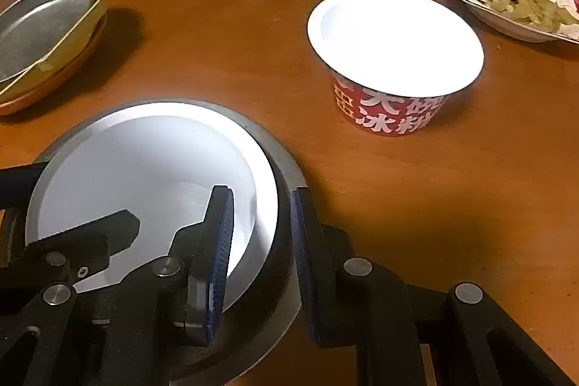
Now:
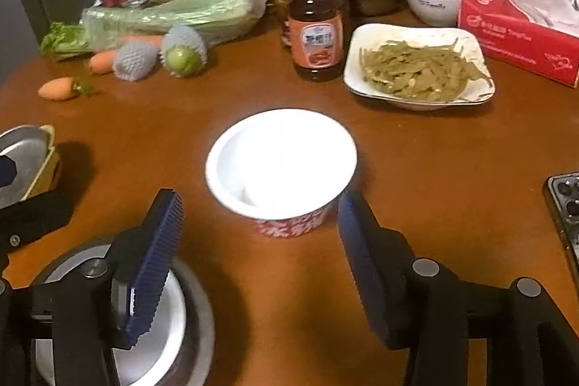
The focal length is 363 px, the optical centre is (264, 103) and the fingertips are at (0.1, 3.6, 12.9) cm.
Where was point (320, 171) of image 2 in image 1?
[440, 61]
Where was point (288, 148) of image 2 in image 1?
[396, 31]
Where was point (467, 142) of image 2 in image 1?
[561, 81]
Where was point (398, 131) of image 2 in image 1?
[497, 51]
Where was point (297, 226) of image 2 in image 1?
[408, 120]
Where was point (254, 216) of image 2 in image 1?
[366, 87]
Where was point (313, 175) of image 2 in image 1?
[432, 62]
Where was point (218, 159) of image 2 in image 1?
[322, 20]
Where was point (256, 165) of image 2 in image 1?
[363, 36]
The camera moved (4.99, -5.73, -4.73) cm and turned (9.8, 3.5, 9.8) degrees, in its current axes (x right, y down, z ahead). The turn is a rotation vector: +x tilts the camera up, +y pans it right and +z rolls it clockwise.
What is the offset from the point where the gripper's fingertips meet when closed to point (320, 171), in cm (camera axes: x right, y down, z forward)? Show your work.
In image 1: (440, 61)
Lens distortion: too large to triangulate
Estimated depth ~ 27.2 cm
Right of the camera = (x - centre x) * depth / focal length = (320 - 264) * 27.2 / 363 = 4.2 cm
Down from the camera = (y - centre y) * depth / focal length = (171 - 103) * 27.2 / 363 = 5.1 cm
From the fingertips = (right, down, depth) - fingertips = (4.2, 5.1, 27.2) - (0.1, 3.6, 12.9) = (4.1, 1.5, 14.3) cm
Between the fingers? no
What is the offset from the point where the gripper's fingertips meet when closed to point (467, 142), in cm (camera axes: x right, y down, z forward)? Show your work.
In image 1: (561, 81)
Lens distortion: too large to triangulate
Estimated depth ~ 30.6 cm
Right of the camera ~ 19.4 cm
Down from the camera ~ 3.7 cm
From the fingertips = (right, down, depth) - fingertips = (19.4, 3.7, 30.6) - (0.1, 3.6, 12.9) = (19.3, 0.1, 17.7) cm
Between the fingers? no
